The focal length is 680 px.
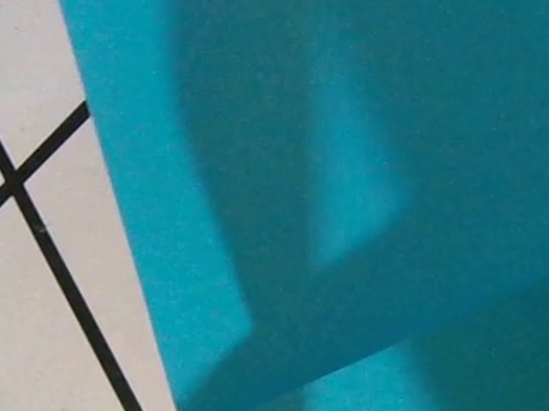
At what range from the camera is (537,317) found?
0.099 m

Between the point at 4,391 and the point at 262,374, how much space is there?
68 millimetres

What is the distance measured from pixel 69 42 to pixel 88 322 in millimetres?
60

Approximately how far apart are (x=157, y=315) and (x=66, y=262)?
1.10 inches

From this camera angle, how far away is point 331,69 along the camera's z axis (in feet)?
0.389

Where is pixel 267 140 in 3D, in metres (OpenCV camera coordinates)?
(-0.001, -0.011, 0.125)

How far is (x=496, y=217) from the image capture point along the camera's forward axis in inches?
4.04

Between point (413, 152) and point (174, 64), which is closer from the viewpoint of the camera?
point (413, 152)

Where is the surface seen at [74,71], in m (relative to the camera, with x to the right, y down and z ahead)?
(-0.042, -0.028, 0.156)

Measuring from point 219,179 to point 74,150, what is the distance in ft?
0.131

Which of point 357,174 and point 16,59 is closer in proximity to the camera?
point 357,174

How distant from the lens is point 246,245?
12.6cm

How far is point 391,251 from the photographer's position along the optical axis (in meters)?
0.110

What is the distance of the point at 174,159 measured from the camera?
0.137 meters

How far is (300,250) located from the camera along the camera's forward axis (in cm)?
11.9

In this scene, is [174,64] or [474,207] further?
[174,64]

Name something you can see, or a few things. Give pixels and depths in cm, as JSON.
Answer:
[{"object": "paper", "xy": [343, 165], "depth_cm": 11.6}]

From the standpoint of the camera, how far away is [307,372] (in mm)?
116
